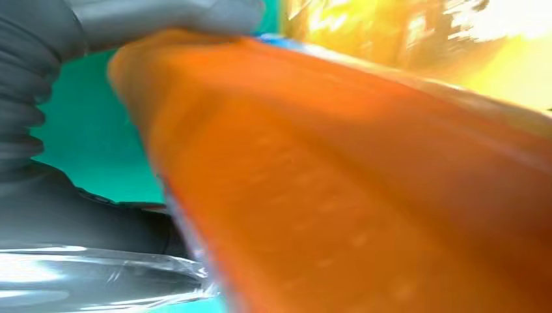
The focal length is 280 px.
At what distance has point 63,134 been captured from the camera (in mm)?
207

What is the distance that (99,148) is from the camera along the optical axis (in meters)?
0.221

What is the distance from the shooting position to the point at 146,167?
0.801 ft

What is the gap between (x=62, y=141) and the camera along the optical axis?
0.209 m

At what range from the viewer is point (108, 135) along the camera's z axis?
218mm

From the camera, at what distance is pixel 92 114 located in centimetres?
20.5
